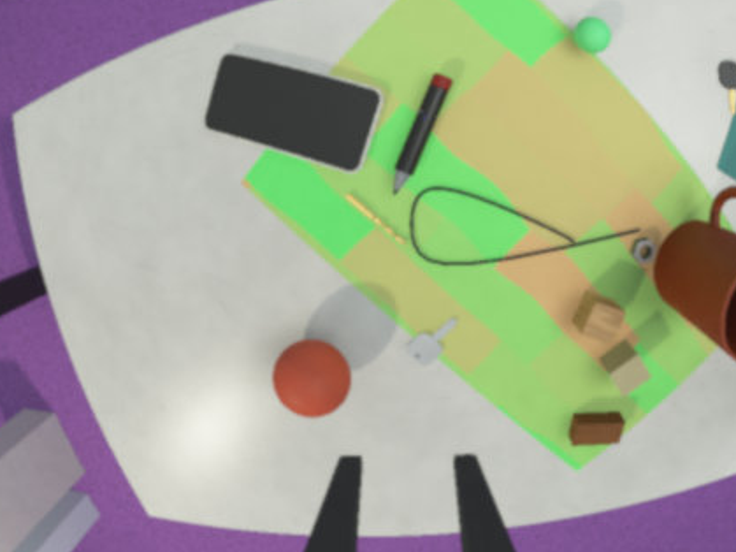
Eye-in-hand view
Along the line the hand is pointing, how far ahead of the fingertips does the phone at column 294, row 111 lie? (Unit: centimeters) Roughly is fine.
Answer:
About 24 centimeters.
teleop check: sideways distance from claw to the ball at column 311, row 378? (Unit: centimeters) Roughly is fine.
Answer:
It comes to 7 centimeters to the left.
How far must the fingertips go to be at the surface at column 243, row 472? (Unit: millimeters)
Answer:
I'd put it at 395 millimeters.
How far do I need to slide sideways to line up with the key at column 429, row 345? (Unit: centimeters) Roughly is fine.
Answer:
Something like 2 centimeters to the right.
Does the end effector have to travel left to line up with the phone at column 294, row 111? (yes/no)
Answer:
Yes.
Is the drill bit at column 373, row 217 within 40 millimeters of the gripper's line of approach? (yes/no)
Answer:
Yes.
